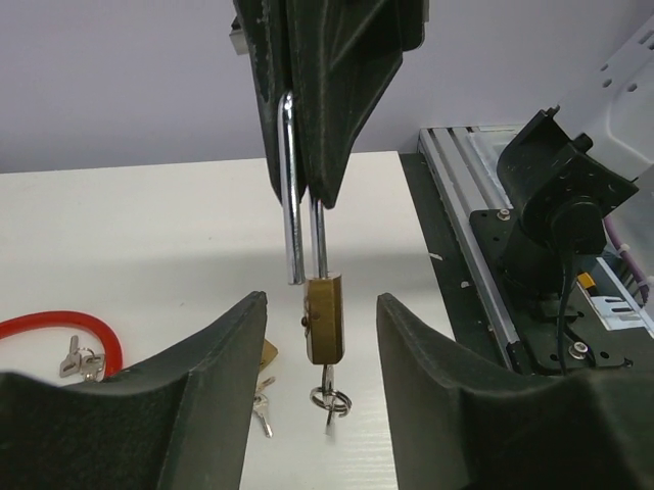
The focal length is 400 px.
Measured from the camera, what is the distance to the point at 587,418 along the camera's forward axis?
0.036 m

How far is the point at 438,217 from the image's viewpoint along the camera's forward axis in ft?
1.583

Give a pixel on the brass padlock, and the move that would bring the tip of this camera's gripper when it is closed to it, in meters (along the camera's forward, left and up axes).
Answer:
[324,325], offset (-0.031, -0.002, -0.003)

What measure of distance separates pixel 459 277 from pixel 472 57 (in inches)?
13.03

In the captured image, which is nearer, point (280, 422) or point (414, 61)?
point (280, 422)

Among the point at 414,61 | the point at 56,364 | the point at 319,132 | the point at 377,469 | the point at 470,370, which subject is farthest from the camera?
the point at 414,61

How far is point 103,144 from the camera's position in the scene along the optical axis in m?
0.605

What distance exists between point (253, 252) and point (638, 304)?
37.2cm

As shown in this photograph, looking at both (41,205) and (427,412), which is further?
(41,205)

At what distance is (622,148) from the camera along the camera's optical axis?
0.250 metres

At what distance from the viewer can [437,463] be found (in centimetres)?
7.2

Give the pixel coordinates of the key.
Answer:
[329, 392]

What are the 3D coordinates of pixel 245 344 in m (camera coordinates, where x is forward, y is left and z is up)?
(0.117, 0.024, -0.028)

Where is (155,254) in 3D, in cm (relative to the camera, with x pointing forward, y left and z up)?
(43.3, 18.9, -0.4)

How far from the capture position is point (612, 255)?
401 mm

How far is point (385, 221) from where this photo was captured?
45.8cm

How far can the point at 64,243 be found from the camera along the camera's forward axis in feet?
1.491

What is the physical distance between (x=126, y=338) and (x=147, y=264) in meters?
0.093

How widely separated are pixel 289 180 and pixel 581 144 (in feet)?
0.791
